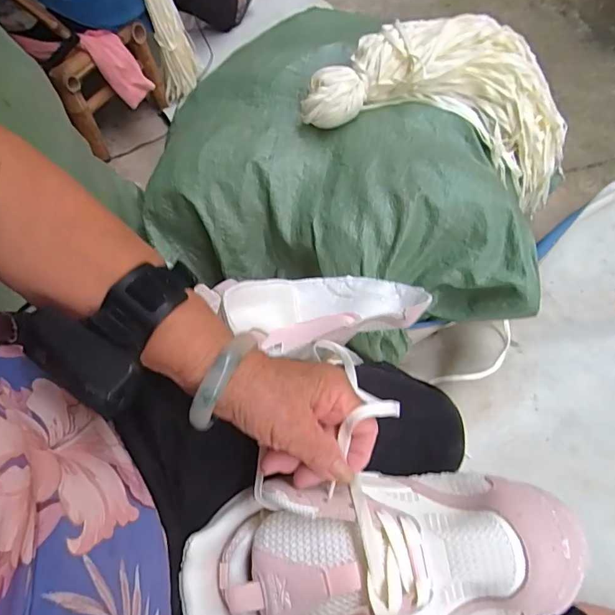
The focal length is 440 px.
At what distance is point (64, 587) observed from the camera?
0.21 m

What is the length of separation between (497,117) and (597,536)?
0.67 m

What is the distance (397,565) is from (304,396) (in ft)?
0.39

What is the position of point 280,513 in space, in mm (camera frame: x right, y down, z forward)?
(-19, 140, 299)

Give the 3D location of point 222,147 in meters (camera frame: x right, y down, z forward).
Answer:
(-0.142, -0.267, 0.736)

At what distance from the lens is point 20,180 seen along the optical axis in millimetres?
254

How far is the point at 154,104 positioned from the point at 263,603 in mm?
1321

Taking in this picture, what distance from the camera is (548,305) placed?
2.933 feet

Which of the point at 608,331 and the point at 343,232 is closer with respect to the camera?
the point at 343,232

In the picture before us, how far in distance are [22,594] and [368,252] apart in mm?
547

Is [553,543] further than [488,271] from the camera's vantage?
No

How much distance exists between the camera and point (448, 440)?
366 mm

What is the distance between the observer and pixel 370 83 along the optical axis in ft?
2.38

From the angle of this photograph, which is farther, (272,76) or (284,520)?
(272,76)

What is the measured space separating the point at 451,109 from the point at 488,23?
0.574 feet

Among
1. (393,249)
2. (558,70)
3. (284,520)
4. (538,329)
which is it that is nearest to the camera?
(284,520)

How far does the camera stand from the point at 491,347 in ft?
2.58

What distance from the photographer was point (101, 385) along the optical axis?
0.23 m

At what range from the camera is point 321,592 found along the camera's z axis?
27.0 centimetres

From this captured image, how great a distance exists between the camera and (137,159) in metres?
1.24

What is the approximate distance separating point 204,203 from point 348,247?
259 mm

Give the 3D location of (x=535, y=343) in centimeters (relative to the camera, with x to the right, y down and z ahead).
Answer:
(41.3, 6.5, 81.0)

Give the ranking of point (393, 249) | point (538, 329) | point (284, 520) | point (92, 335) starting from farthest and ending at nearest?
point (538, 329), point (393, 249), point (284, 520), point (92, 335)
